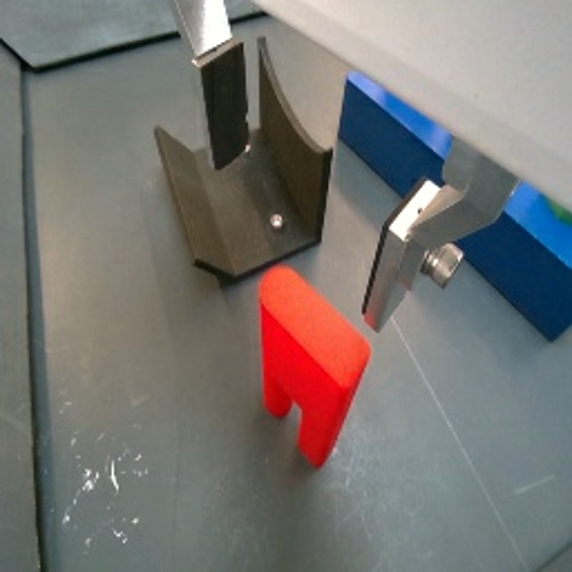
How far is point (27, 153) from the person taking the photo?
0.34 metres

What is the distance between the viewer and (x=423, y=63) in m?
0.07

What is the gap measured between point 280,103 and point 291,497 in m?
0.22

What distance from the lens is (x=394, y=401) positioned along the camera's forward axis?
0.24 meters

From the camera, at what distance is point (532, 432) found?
0.23 metres

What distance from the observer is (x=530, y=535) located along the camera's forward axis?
0.669ft

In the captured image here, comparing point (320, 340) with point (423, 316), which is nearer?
point (320, 340)

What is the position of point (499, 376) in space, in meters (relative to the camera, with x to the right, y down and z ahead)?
(0.156, 0.048, 0.246)

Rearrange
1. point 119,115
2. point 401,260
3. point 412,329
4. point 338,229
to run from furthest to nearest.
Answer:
point 119,115 → point 338,229 → point 412,329 → point 401,260

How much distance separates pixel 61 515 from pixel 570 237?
0.35m

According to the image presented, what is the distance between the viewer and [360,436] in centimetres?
22.7

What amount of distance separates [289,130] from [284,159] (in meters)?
0.03

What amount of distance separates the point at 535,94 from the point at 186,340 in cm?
23.3

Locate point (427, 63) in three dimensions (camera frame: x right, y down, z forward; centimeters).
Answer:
(2.8, -3.2, 6.6)

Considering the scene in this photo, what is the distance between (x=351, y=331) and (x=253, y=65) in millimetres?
337

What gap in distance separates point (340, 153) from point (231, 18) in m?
0.22

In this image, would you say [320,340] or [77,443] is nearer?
[320,340]

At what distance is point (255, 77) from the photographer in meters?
0.40

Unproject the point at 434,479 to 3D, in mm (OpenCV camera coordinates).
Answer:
(97, 91, 216)

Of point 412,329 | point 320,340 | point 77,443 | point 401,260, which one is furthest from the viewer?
point 412,329

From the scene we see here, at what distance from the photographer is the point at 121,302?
0.27 m

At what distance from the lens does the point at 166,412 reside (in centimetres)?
23.2

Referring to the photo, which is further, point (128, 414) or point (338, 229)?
point (338, 229)
